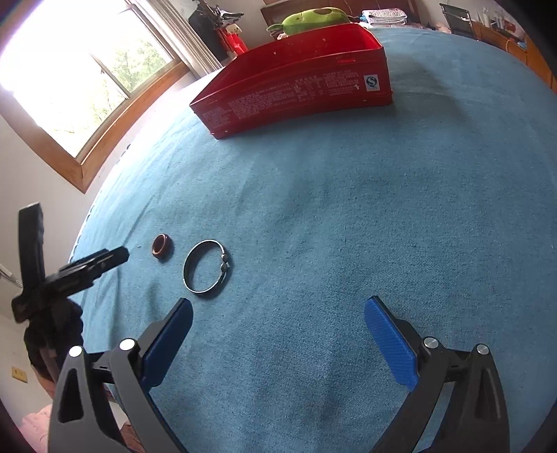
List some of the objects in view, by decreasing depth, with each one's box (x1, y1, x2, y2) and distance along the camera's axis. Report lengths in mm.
brown ring: [151, 234, 171, 260]; 217 mm
silver metal bracelet: [183, 239, 229, 295]; 187 mm
red box: [190, 24, 392, 139]; 151 mm

